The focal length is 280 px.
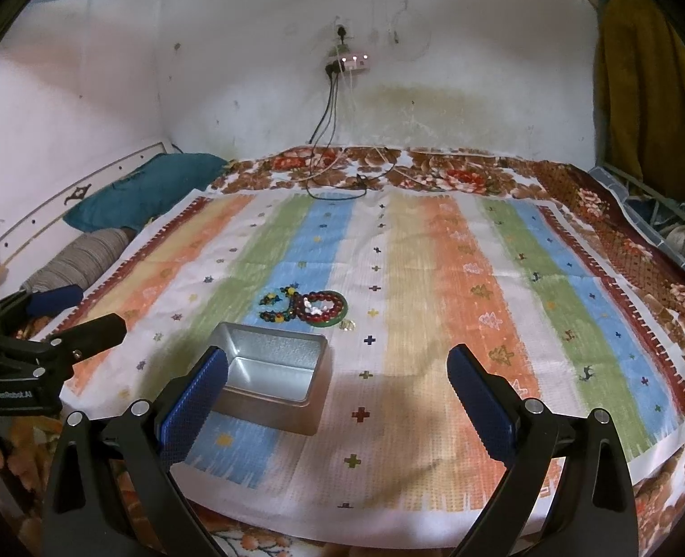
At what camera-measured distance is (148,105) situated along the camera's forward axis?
0.932 metres

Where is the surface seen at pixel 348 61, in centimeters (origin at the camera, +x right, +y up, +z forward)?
(2.2, 80.1, 79.7)

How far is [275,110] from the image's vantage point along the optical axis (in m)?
1.001

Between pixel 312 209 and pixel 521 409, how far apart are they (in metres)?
0.735

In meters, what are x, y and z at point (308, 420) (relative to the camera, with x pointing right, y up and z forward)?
(-0.033, -0.141, 0.249)

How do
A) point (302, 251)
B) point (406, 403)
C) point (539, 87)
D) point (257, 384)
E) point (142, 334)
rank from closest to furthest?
1. point (406, 403)
2. point (257, 384)
3. point (142, 334)
4. point (302, 251)
5. point (539, 87)

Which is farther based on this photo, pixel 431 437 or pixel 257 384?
pixel 257 384

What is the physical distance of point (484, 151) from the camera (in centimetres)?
95.1

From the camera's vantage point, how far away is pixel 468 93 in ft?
2.706

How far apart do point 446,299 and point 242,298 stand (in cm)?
34.6

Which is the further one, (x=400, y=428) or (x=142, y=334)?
(x=142, y=334)

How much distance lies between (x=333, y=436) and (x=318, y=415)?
0.093ft

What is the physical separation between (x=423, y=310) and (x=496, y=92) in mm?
995

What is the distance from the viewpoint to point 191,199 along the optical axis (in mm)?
897

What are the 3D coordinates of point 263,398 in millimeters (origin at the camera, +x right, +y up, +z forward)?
(-74, -113, 236)

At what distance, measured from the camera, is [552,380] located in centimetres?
27.7

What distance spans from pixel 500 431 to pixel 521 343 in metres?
0.355

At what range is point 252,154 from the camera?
1.131 metres

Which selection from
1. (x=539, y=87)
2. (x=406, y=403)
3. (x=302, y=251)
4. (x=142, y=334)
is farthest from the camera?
(x=539, y=87)

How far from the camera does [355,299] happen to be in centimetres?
44.7

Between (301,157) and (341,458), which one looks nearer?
(341,458)

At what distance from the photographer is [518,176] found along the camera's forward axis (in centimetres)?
83.3

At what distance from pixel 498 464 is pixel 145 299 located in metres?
0.644
